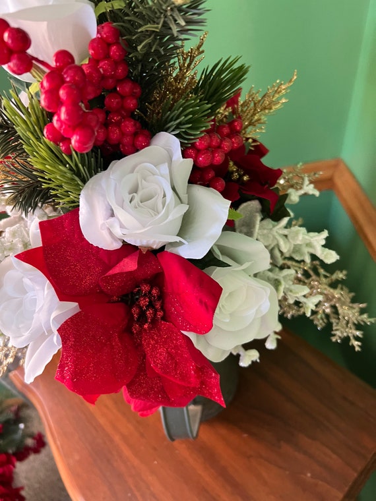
- the red glitter poinsettia petal at (172, 371) measured width: 2.3 inches
- estimated width of the red berry cluster at (88, 87): 2.5 inches
- the red poinsettia flower at (128, 318) long side: 7.5 inches
- gripper opening for the white flower at (152, 204): 4.0 inches
